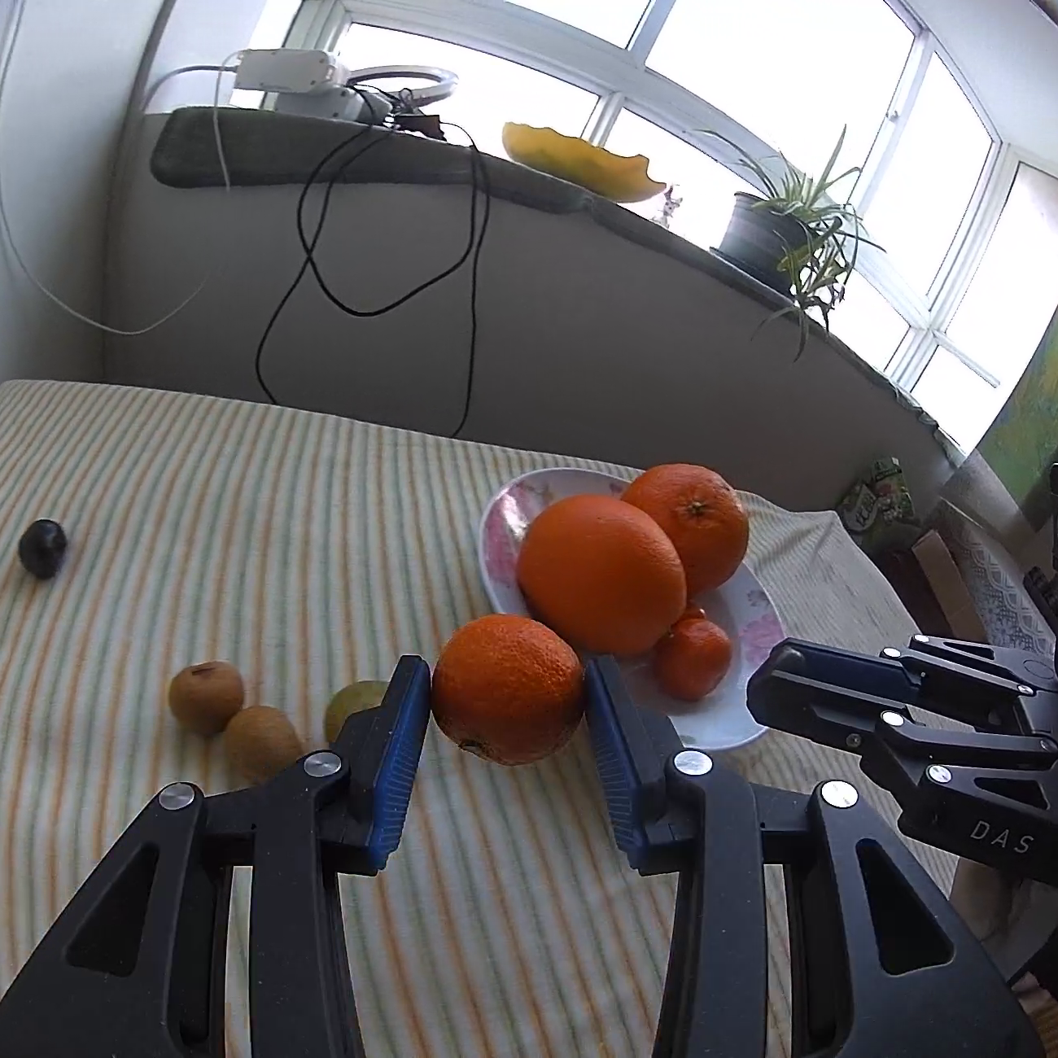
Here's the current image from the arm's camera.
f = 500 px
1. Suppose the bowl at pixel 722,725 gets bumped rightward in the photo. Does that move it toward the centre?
no
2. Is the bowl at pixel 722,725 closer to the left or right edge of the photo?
right
